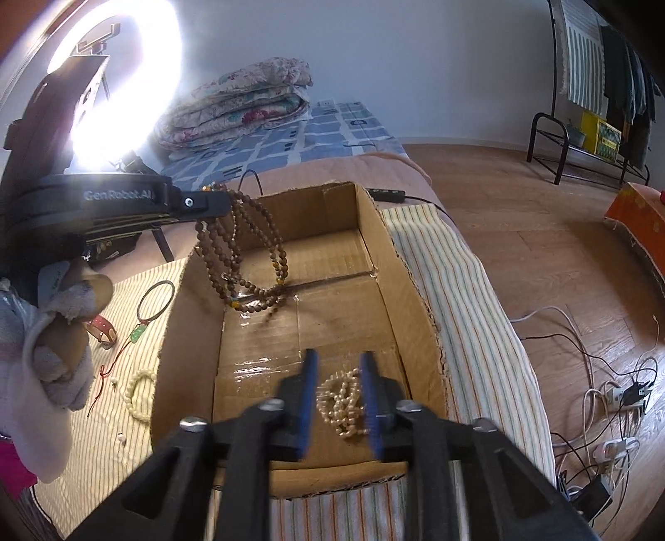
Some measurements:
- the spot at pixel x=413, y=348 observed depth: 0.160 meters
- the spot at pixel x=363, y=118 range from camera: 0.825 meters
- range to the spot at pixel x=207, y=309: 0.219 meters
- distance to the spot at pixel x=489, y=140 minus distance to the spot at pixel x=263, y=129: 0.406 meters
- the spot at pixel x=182, y=383 range from camera: 0.156 meters
- depth of the spot at pixel x=395, y=216: 0.310 meters
- Euclidean distance the spot at pixel x=182, y=383 to the spot at pixel x=263, y=129: 1.085 meters
